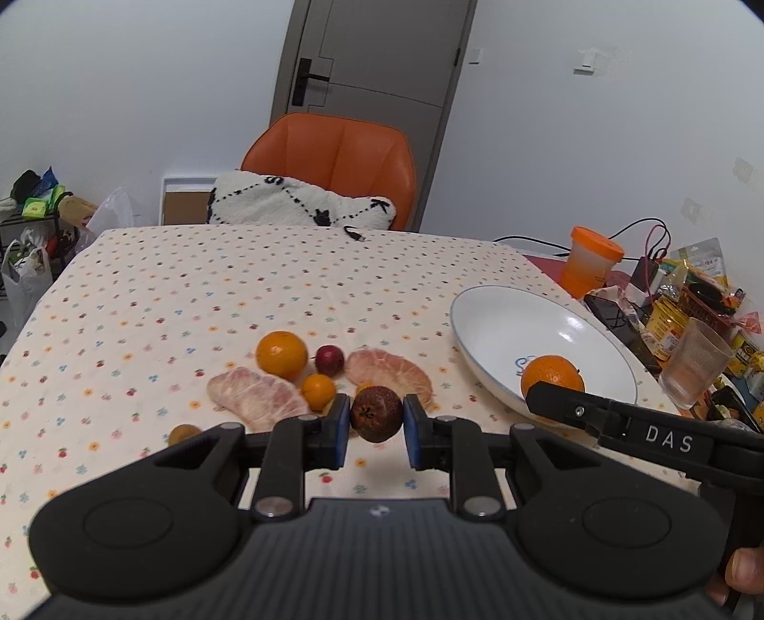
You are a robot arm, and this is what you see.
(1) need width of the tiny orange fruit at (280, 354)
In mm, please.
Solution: 37 millimeters.
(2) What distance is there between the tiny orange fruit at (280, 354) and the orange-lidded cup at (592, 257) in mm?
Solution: 503 millimeters.
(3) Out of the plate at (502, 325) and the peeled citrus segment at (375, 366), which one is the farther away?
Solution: The plate.
